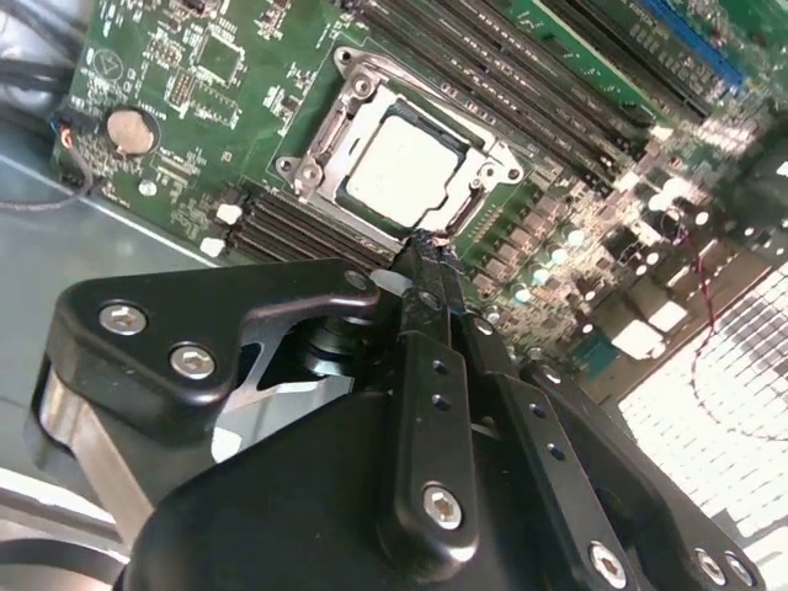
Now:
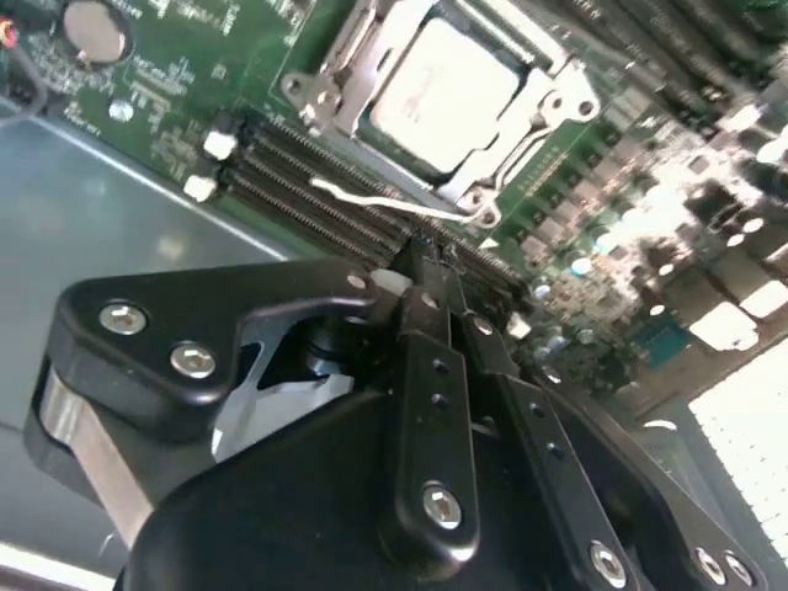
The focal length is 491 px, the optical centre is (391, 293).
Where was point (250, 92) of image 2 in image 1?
[251, 171]
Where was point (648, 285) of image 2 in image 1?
[580, 308]
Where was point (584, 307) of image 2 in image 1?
[531, 328]
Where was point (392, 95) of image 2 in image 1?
[362, 171]
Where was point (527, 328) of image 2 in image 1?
hidden
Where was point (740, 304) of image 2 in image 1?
[648, 321]
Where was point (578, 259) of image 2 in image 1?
[520, 290]
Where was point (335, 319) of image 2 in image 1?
on the gripper
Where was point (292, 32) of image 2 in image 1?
[283, 127]
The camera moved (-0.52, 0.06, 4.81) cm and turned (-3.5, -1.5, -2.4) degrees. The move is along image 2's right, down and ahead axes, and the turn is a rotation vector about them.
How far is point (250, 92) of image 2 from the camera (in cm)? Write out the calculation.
Same point in image 1: (251, 171)
Lens distortion: small
Corrected for the turn = (251, 171) rotated by (3.5, 1.5, 2.4) degrees = (268, 134)
Shift in y = 134 - 92 = 42 px
Pixels from centre = 134 - 293 = -159 px
Depth = (focal length × move down - pixels from centre × move ahead) / shift = (491 × 0.06 - (-159) × 4.81) / 42 = (29.46 - (-764.79)) / 42 = 794.25 / 42 = 18.9 cm
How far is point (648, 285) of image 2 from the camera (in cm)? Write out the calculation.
Same point in image 1: (580, 308)
Lens distortion: small
Corrected for the turn = (580, 308) rotated by (3.5, 1.5, 2.4) degrees = (595, 286)
Shift in x = 595 - 648 = -53 px
Pixels from centre = 595 - 391 = 204 px
Depth = (focal length × move right - pixels from centre × move ahead) / shift = (491 × (-0.52) - 204 × 4.81) / (-53) = (-255.32 - 981.24) / (-53) = -1236.56 / (-53) = 23.3 cm
